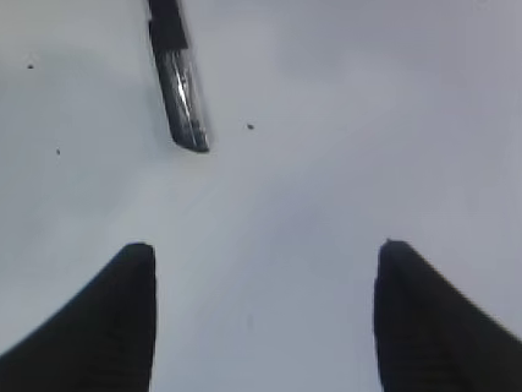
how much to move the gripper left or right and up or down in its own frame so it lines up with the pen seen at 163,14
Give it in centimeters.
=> Left 3.6 centimeters; up 3.3 centimeters.
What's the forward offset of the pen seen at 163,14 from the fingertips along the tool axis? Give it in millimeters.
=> 118 millimeters.
